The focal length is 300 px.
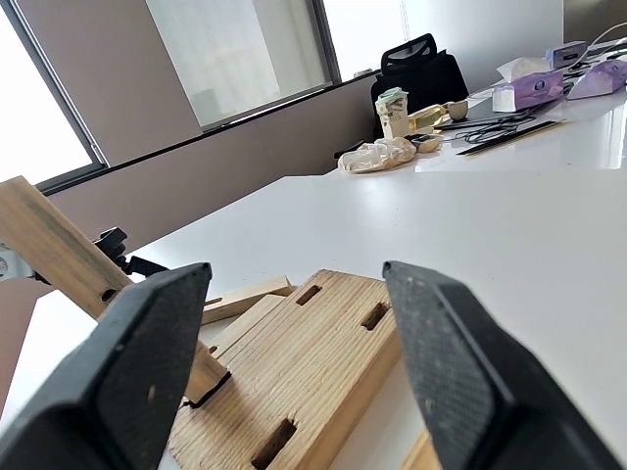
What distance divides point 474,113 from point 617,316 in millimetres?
830

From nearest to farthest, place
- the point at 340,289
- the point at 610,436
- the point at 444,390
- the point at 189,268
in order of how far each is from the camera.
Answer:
the point at 444,390, the point at 189,268, the point at 610,436, the point at 340,289

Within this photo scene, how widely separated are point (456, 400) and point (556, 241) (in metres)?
0.312

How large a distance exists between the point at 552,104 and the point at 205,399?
0.958m

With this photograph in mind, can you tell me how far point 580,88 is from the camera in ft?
2.244

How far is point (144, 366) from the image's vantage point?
66mm

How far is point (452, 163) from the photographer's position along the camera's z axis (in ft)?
1.952

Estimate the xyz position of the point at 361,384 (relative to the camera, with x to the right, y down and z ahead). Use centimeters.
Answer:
(3.7, 8.7, 19.4)

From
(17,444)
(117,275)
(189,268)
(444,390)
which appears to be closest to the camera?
(17,444)

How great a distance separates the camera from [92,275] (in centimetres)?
20.3

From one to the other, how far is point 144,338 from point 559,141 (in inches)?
26.80

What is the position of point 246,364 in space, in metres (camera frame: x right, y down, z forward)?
(-0.048, 0.092, 0.240)

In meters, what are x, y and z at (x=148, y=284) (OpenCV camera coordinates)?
(-0.040, 0.008, 0.076)

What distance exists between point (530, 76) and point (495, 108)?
0.321ft

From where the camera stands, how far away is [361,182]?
674 millimetres

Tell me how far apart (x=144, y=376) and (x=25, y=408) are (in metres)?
0.020

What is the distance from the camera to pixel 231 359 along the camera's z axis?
0.826 ft

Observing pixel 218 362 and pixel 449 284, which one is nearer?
pixel 449 284

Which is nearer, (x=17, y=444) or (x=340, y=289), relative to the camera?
(x=17, y=444)

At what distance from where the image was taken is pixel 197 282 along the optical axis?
0.093 metres

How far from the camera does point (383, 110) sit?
2.623ft

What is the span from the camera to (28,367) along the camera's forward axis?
0.429m

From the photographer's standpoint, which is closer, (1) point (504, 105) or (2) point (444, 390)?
(2) point (444, 390)
